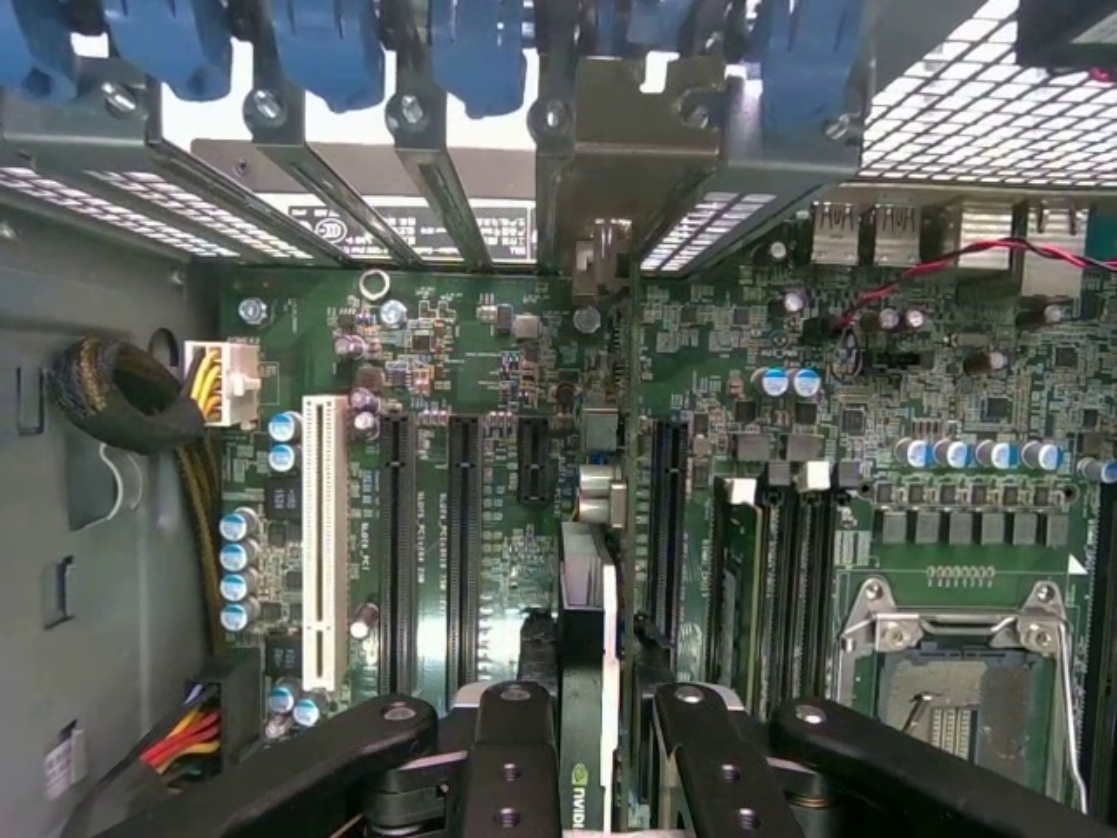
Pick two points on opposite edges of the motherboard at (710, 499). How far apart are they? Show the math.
Physical size ≈ 27.3 cm
Edges: (224, 461), (1098, 530)
Apparent size = √((1098 - 224)² + (530 - 461)²) = 877 px
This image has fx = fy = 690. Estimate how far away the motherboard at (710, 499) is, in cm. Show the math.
Depth = focal length × physical size / apparent size = 690 × 27.3 / 877 = 21.5 cm
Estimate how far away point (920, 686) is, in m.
0.216
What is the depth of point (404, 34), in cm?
8.8
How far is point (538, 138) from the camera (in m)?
0.101
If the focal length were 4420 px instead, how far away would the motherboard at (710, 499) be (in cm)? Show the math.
Depth = focal length × physical size / apparent size = 4420 × 27.3 / 877 = 137.6 cm
